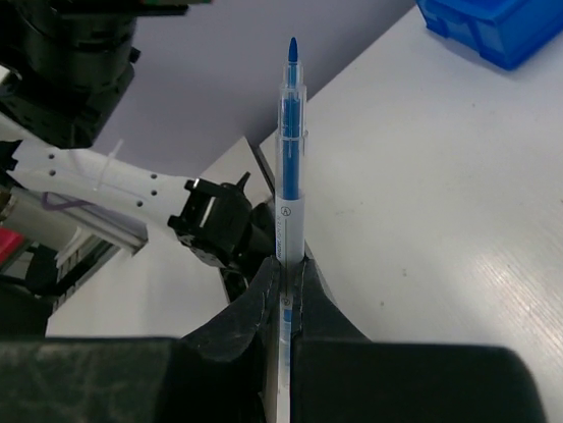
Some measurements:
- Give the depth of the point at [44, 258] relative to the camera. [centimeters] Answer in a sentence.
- Measured from the camera, the point at [44, 258] is 134.9 cm away.
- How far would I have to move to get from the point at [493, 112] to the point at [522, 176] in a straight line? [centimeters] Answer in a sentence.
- In the real scene, the point at [493, 112] and the point at [522, 176] are separated by 10.0 cm, point to point.
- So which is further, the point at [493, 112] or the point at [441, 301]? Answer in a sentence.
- When the point at [493, 112] and the point at [441, 301] are compared by camera distance, the farther is the point at [493, 112].
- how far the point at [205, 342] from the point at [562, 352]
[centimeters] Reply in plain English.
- Straight-line distance, the point at [205, 342] to the point at [562, 352]: 32.8 cm.
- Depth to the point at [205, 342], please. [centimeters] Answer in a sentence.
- The estimated depth of the point at [205, 342] from the camera is 7.4 cm.
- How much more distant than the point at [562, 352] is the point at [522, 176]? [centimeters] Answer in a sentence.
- The offset in depth of the point at [522, 176] relative to the point at [562, 352] is 9.1 cm.
